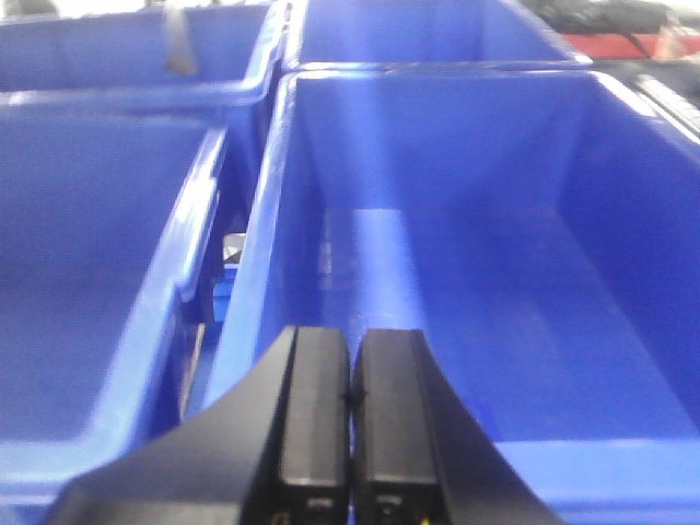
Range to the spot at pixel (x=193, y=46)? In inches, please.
29.8 in
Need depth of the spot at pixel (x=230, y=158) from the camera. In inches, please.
19.1 in
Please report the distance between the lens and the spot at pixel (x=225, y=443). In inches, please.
2.9 in
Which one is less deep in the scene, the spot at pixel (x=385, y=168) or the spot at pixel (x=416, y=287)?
The spot at pixel (x=416, y=287)
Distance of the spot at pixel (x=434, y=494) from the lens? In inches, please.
2.8 in
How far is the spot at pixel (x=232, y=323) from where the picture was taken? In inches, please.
10.5 in
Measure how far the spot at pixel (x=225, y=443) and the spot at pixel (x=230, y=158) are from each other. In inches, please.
17.0 in
